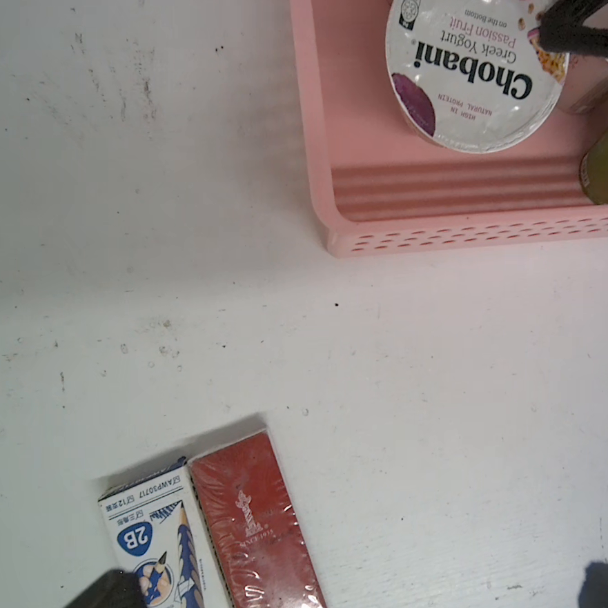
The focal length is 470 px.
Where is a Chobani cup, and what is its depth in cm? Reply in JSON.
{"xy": [477, 82], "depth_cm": 23.9}
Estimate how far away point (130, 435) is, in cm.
27.1
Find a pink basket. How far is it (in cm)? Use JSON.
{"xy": [403, 194], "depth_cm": 31.3}
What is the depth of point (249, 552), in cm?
26.0
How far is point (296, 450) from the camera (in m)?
0.286
